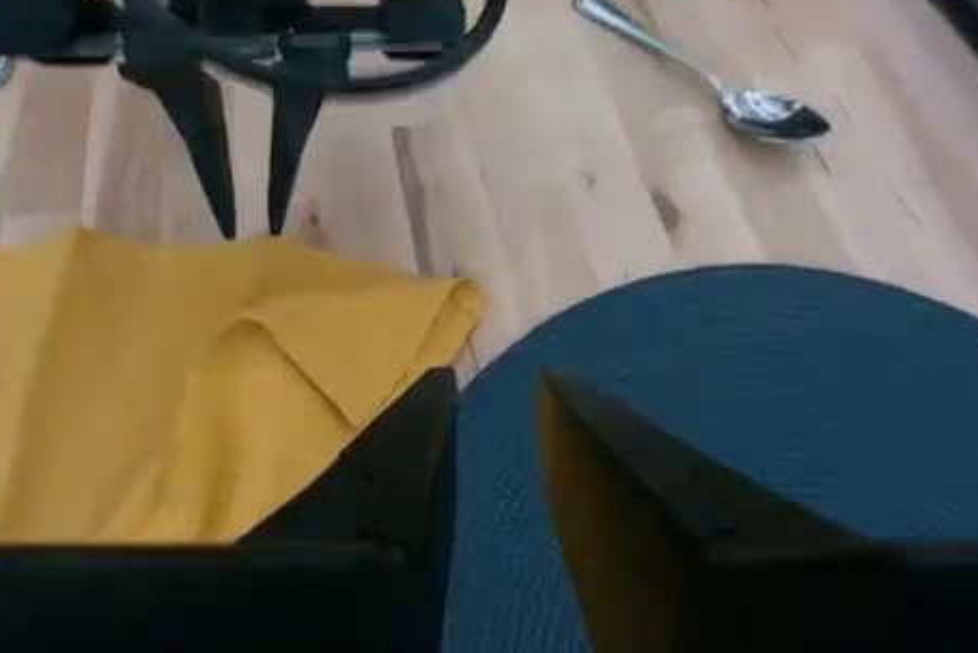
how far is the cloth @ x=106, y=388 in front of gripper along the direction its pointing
18.9cm
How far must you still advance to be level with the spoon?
29.9cm
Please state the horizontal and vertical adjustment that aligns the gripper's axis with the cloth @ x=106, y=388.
left by 16.3cm, then down by 10.9cm
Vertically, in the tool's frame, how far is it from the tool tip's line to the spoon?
up by 0.3cm
